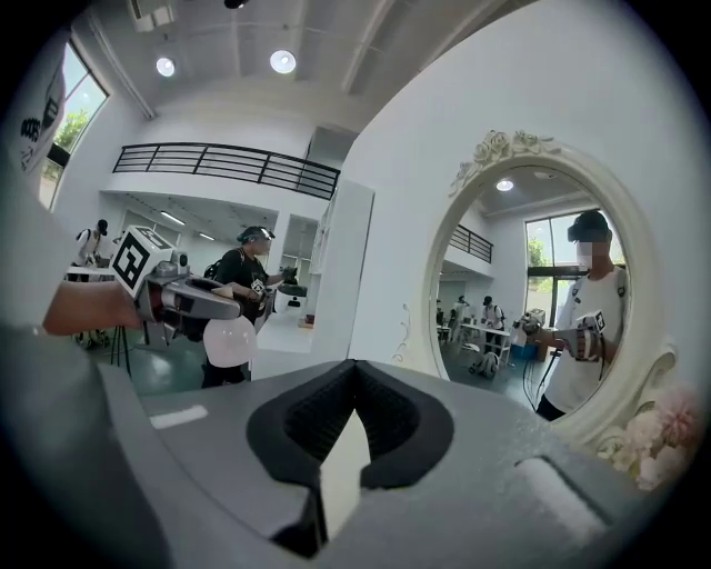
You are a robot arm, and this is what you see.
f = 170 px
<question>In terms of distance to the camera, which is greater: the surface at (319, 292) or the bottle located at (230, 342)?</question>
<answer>the surface at (319, 292)</answer>
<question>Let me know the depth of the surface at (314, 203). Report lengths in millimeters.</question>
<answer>about 2736 millimeters</answer>
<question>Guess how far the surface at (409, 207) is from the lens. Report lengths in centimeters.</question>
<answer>about 62.5 centimeters</answer>
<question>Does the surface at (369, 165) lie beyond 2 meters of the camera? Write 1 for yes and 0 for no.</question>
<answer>0</answer>
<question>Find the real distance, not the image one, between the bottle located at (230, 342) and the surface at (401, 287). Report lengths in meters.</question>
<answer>about 0.549 meters</answer>
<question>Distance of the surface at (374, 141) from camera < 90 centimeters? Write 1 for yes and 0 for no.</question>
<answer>0</answer>
